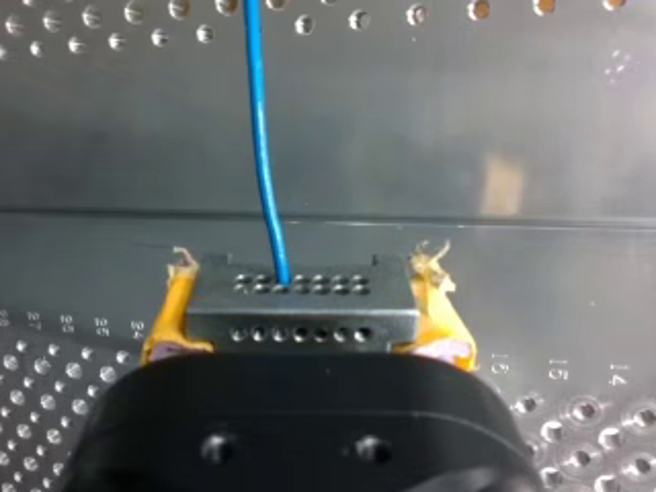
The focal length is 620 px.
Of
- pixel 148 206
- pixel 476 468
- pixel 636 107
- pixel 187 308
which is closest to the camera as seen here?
pixel 476 468

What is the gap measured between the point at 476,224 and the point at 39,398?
0.781ft

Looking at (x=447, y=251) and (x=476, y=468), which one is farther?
(x=447, y=251)

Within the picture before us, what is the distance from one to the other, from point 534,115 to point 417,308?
130 mm

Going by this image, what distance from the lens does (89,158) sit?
0.27 meters

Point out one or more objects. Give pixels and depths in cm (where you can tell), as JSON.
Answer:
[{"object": "blue cable", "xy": [263, 154]}, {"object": "connector", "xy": [296, 318], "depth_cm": 10.7}]

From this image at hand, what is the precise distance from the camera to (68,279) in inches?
11.42

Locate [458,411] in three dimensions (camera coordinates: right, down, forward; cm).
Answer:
(1.7, 2.1, 8.0)

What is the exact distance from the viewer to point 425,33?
0.22 metres

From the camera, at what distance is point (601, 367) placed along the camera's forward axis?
22.3 cm

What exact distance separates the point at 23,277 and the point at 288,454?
0.27 metres

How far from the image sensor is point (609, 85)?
20.5cm

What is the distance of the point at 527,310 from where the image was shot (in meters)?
0.23

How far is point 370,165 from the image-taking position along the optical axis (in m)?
0.23

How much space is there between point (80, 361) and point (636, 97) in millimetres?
262

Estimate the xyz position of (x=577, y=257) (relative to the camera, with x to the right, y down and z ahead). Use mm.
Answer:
(87, 4, 220)

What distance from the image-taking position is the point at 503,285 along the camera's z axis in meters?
0.23

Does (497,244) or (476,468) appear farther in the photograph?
(497,244)
